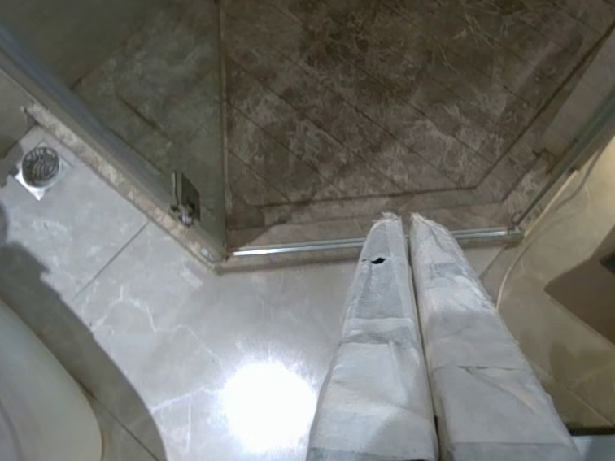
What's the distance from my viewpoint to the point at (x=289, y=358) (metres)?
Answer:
Close to 1.025 metres.
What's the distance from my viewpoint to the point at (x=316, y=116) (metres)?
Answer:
Close to 1.152 metres.
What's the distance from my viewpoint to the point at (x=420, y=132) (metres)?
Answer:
Close to 1.116 metres.
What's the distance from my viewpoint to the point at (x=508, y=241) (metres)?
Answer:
Close to 1.022 metres.
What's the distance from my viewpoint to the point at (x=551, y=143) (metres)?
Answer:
Close to 1.015 metres.
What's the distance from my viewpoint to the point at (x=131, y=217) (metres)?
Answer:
Close to 1.149 metres.
